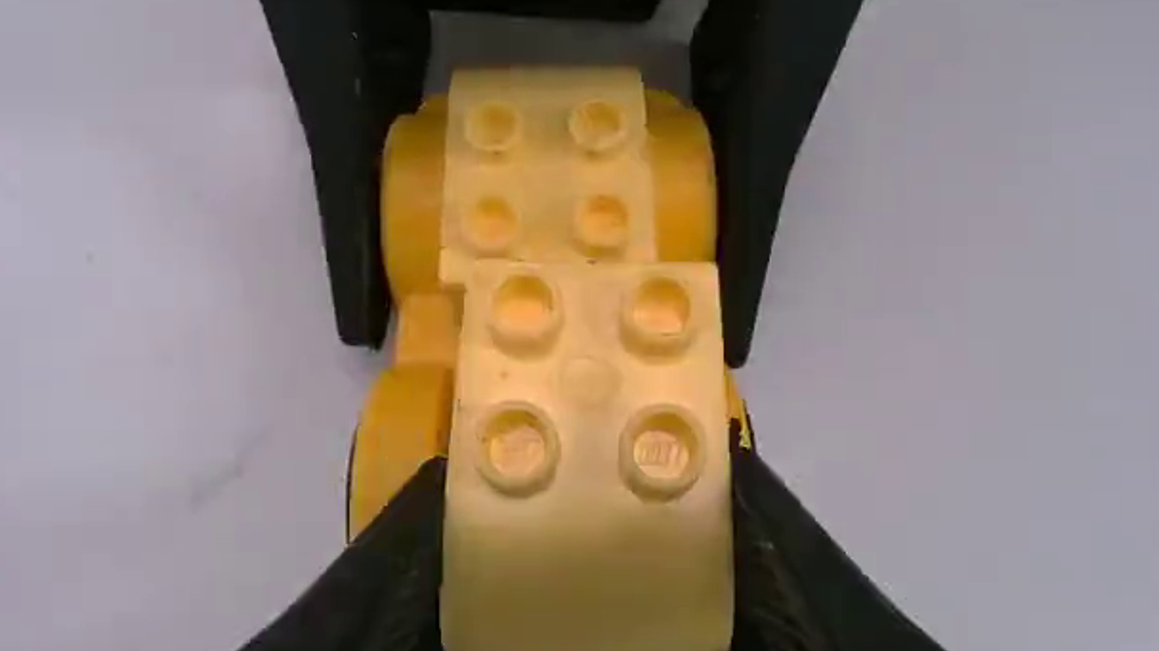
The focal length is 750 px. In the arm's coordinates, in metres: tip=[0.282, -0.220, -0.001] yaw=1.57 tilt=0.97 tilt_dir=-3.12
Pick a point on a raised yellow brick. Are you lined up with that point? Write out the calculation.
Raised yellow brick: at (589, 562)
Where the gripper would land if it went straight down: (591, 493)
Gap right in the picture ≈ 0.000 m
Gap up in the picture ≈ -0.009 m
Picture right, in the arm's axes = (cos(yaw), sin(yaw)) = (cos(1.57), sin(1.57)) = (0.001, 1.000)
Picture up, in the arm's axes = (-sin(yaw), cos(yaw)) = (-1.000, 0.001)
Move = gap right × picture right + gap up × picture up = 0.000 × (0.001, 1.000) + (-0.009) × (-1.000, 0.001) = (0.009, 0.000) m
New position = tip + move = (0.282, -0.220) + (0.009, 0.000) = (0.291, -0.220) m
Distance to move = √(0.009² + 0.000²) = 0.009 m
Lined up (within 0.02 m)? 0.009 < 0.02, so yes
